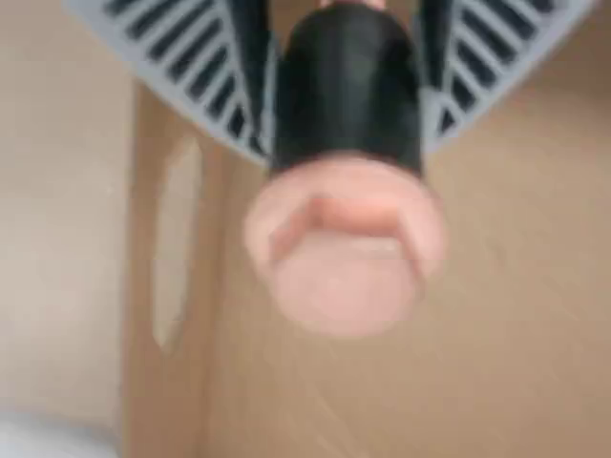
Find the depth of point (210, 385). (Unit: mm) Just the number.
196
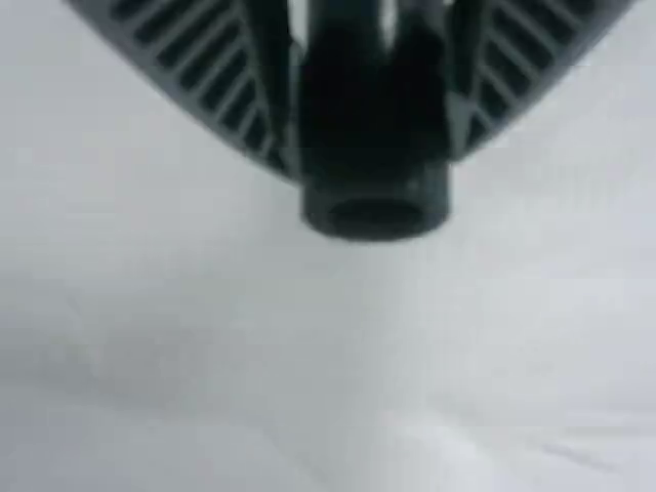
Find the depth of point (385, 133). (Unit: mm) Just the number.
82
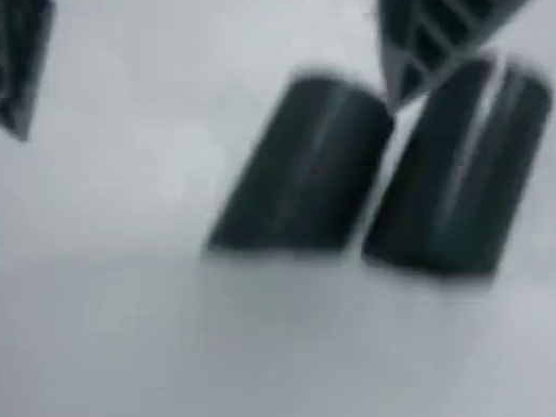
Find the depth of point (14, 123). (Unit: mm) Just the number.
97
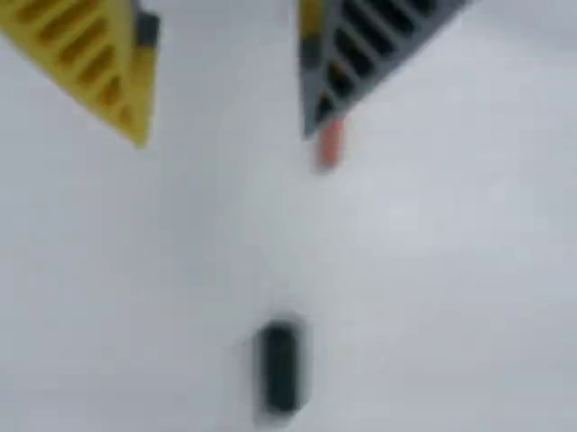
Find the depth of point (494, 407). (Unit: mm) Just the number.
234
